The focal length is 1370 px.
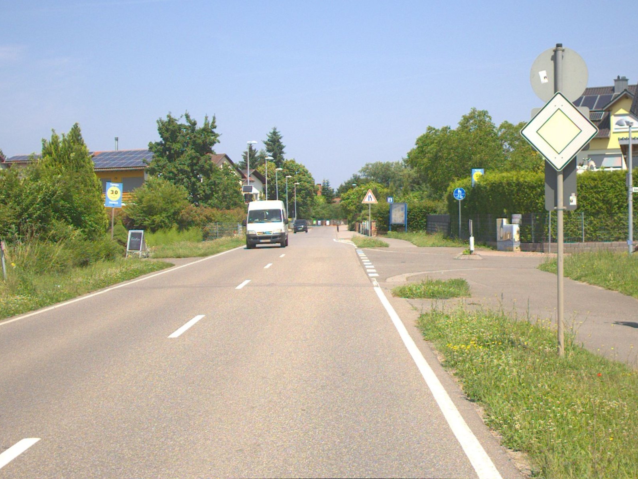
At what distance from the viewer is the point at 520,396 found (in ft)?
36.5

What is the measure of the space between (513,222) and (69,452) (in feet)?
172

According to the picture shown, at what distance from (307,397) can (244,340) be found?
5554 mm

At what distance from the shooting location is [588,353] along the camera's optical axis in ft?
51.6

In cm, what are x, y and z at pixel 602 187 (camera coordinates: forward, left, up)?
(5636, -1174, 213)

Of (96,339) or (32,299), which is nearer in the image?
(96,339)

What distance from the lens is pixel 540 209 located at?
58.3 m

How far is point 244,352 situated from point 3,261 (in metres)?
17.9

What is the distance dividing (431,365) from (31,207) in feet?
78.2

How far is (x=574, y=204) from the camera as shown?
56.8 meters

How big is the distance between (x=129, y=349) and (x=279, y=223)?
54020 mm

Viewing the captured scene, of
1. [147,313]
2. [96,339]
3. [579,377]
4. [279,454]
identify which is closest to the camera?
[279,454]

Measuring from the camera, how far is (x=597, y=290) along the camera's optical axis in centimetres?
2801

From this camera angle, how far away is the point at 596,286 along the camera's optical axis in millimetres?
29509

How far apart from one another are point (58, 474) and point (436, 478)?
2278mm

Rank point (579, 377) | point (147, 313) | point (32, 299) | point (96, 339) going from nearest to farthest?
point (579, 377) < point (96, 339) < point (147, 313) < point (32, 299)

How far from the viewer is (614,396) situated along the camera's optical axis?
37.6 ft

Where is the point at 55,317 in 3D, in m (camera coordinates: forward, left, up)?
(22.29, 4.28, -1.26)

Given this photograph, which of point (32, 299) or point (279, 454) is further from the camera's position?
point (32, 299)

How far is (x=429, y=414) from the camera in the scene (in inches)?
421

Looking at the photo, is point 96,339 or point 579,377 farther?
point 96,339

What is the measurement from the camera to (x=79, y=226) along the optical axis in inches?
1650

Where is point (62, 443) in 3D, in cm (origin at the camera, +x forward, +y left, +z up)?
(930, 174, -137)
